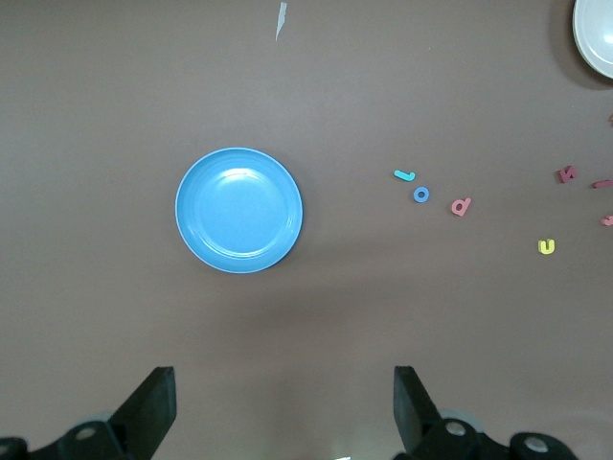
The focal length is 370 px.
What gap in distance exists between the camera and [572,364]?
664 millimetres

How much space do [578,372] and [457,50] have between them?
23.66 inches

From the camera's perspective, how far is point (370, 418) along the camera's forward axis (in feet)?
2.21

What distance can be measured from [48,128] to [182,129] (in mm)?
208

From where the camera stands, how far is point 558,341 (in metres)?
0.66

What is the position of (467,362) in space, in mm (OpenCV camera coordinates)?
(282, 229, 658)

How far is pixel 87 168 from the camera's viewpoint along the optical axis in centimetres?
58.3

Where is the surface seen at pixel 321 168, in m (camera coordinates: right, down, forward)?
(0.019, -0.105, 0.593)

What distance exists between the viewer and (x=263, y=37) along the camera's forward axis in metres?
0.56

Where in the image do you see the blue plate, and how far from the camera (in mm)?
(238, 209), 596 mm

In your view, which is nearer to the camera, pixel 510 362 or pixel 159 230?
pixel 159 230

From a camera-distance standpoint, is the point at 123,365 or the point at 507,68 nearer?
the point at 507,68

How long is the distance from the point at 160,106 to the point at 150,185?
0.12 meters

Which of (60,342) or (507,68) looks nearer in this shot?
(507,68)

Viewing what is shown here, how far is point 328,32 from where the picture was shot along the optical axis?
1.826ft

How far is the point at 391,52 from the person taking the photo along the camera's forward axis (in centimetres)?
56.4

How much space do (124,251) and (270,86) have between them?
356 mm

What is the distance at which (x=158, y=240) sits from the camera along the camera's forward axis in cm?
60.6
